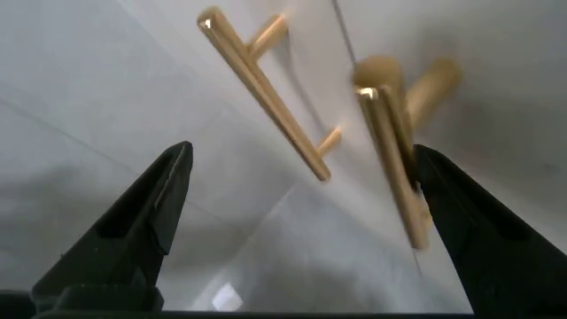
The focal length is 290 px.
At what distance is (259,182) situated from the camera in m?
0.815

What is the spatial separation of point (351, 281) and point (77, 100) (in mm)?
670

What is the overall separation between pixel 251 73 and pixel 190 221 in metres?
0.666

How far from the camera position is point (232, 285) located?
84.2 cm

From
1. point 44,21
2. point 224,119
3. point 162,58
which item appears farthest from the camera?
point 224,119

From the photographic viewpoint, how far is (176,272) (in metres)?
0.789

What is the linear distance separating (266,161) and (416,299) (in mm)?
479

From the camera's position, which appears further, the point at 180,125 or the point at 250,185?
the point at 250,185

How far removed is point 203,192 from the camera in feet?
2.331

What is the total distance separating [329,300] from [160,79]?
0.618 metres

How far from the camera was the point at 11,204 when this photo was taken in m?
0.468

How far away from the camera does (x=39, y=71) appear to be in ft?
1.287

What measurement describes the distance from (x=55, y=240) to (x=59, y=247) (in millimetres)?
21

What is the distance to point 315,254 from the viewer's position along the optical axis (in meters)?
0.770

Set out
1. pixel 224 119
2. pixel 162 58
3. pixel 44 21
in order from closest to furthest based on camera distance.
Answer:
pixel 44 21 < pixel 162 58 < pixel 224 119

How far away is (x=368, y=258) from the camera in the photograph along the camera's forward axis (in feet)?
2.322

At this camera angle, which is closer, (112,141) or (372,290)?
(112,141)

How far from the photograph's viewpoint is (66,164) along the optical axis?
0.486 m

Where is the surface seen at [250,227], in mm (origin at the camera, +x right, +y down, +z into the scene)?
(-102, 209, 886)

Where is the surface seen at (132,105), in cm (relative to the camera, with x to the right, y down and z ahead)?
(-26.2, -9.2, 49.9)

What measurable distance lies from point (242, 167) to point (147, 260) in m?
0.663

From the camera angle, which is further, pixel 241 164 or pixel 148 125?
pixel 241 164

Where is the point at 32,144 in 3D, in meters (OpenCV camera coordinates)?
(-0.388, -0.022, 0.442)
